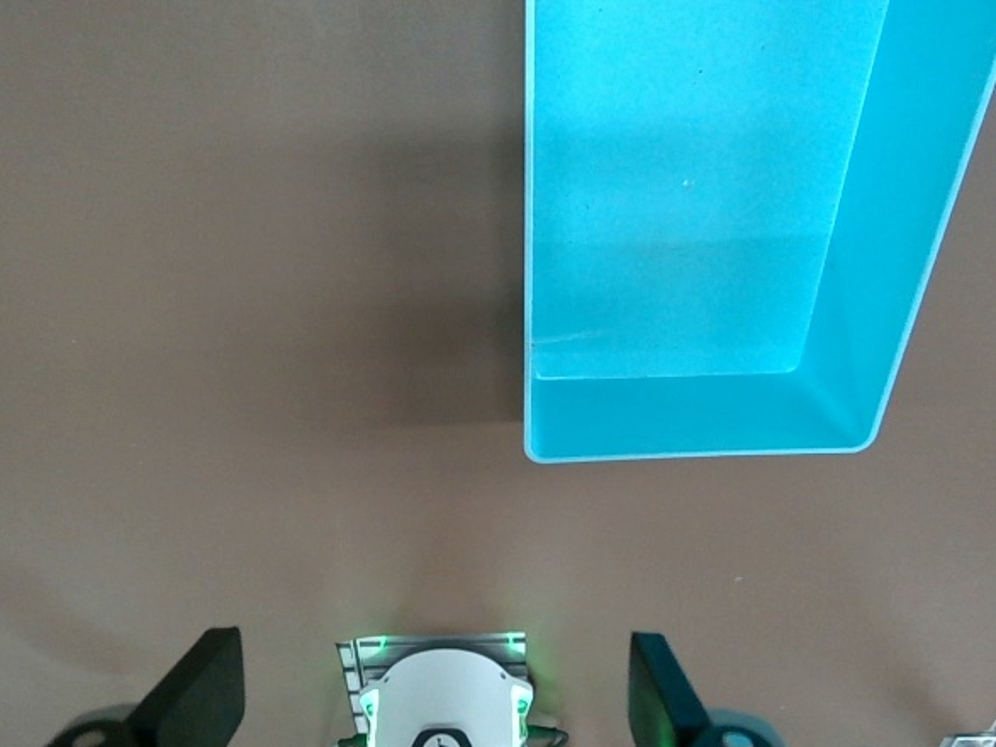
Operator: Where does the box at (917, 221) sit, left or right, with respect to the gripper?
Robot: Right.
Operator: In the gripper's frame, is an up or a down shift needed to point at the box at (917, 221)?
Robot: Up.
